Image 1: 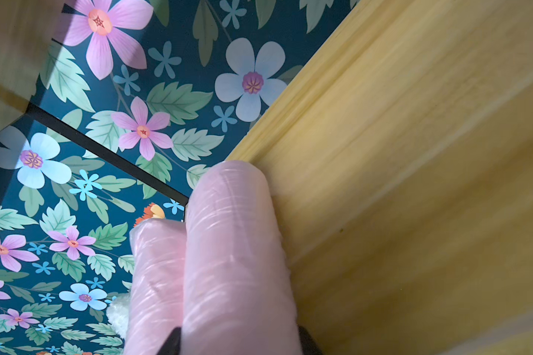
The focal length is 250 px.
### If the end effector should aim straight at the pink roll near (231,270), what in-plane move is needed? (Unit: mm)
left: 5 millimeters, up: 26 millimeters

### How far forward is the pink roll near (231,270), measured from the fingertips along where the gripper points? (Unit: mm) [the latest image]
roughly 7 millimeters

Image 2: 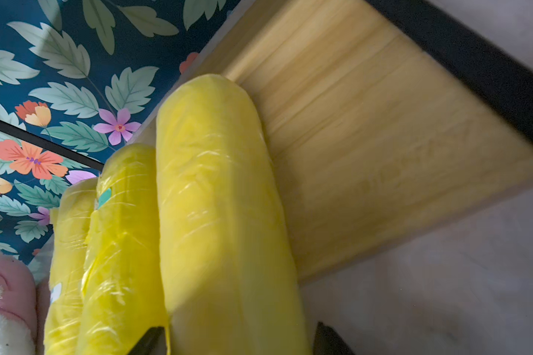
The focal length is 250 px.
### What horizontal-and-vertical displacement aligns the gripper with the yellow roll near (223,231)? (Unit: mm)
left: 8 millimeters, up: 35 millimeters

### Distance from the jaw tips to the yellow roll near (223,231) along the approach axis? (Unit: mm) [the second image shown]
roughly 18 millimeters

